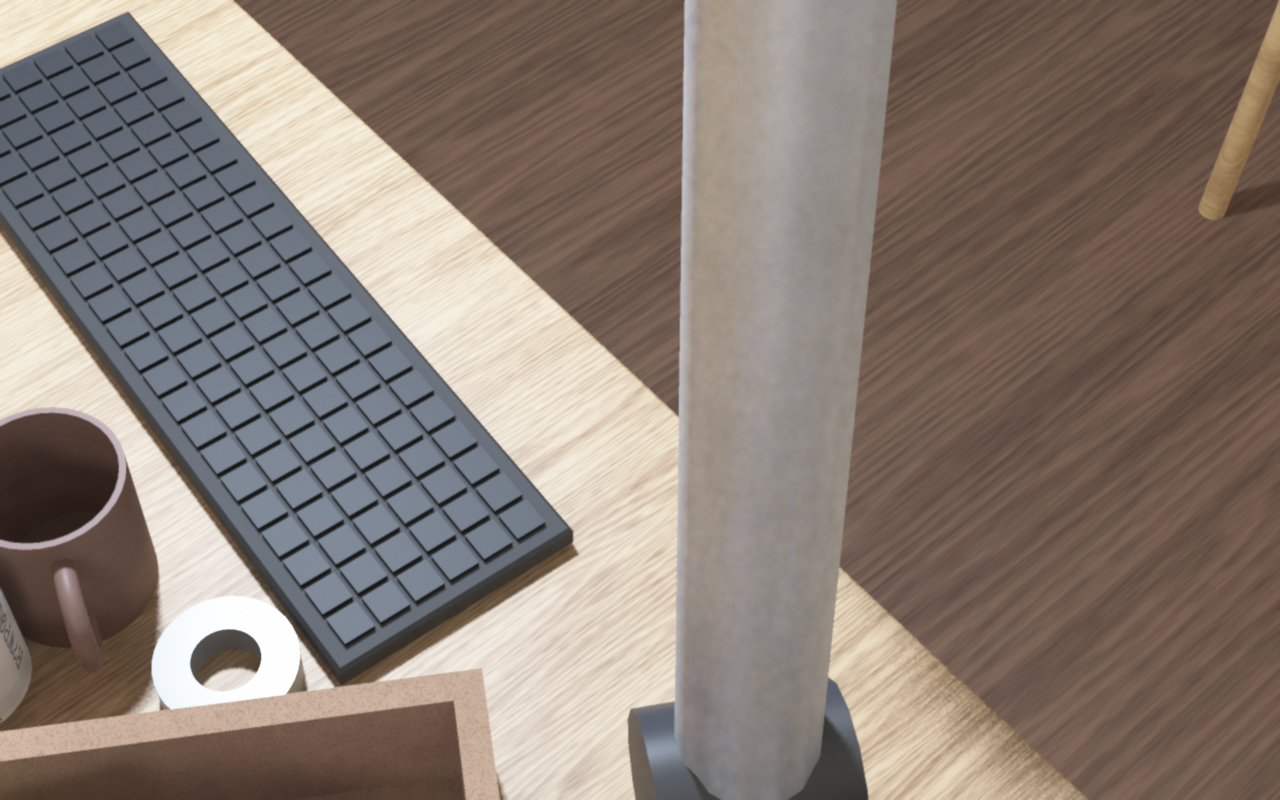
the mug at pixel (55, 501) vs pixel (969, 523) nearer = mug at pixel (55, 501)
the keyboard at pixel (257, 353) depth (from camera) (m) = 0.99
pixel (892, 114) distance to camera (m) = 2.18
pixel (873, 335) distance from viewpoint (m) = 2.00
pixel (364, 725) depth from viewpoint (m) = 0.82
